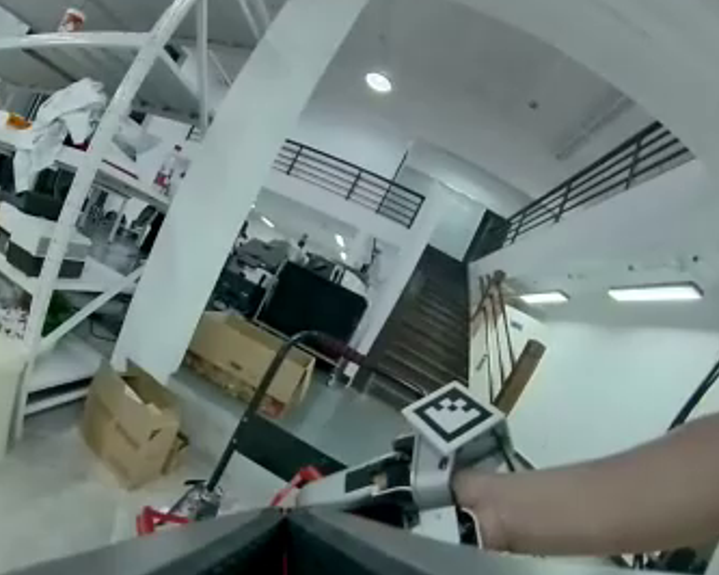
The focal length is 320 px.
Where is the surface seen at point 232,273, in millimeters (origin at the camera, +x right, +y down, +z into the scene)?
(-1356, -182, 3368)

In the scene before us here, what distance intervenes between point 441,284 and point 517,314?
55.00 inches

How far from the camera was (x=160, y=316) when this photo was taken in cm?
117.6

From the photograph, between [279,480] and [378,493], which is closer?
[378,493]

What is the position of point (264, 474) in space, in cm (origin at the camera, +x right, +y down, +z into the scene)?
(-42.4, 87.6, 132.4)

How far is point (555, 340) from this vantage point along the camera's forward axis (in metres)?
4.897

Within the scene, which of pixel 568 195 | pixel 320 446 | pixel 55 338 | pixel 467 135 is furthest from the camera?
pixel 467 135

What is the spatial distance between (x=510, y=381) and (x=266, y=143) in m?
2.988

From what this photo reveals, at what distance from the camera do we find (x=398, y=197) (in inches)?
299.38

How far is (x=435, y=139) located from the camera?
723.3 cm

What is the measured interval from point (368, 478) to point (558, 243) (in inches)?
172.77

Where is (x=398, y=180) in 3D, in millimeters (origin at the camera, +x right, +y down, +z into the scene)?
(987, -2627, 8214)

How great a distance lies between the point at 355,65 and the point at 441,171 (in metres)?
3.416

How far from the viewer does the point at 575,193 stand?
4469 millimetres

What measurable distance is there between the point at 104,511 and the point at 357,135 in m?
8.214

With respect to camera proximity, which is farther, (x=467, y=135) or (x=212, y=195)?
(x=467, y=135)

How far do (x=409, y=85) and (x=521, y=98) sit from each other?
2.104 metres

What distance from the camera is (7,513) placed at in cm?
44.4

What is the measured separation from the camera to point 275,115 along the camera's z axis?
1.332 m

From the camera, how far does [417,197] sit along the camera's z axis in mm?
7447

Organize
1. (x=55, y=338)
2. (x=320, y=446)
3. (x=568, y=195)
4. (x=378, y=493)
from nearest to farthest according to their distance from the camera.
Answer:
(x=378, y=493) → (x=55, y=338) → (x=320, y=446) → (x=568, y=195)

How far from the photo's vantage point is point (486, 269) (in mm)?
5983
